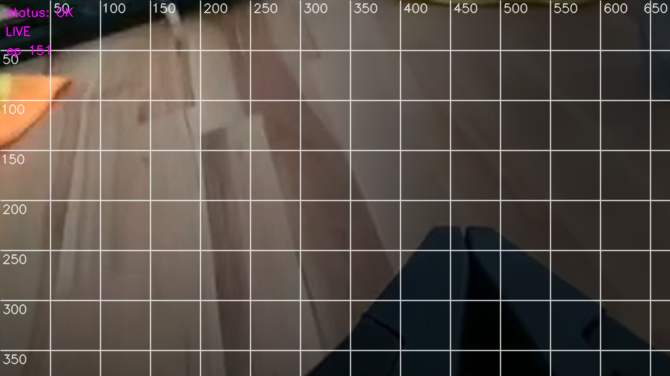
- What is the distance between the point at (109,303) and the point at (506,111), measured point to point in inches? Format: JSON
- {"result_in": 10}
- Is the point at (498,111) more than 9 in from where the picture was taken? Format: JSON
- {"result": true}
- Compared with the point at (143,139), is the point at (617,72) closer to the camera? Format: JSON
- {"result": true}
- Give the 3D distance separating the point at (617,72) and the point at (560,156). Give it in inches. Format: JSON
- {"result_in": 4}
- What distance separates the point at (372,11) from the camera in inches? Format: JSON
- {"result_in": 23}
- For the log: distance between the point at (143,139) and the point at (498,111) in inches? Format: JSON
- {"result_in": 10}
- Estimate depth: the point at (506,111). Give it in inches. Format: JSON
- {"result_in": 17}
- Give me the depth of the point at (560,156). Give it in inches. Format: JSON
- {"result_in": 15}
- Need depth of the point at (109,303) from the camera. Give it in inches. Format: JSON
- {"result_in": 15}
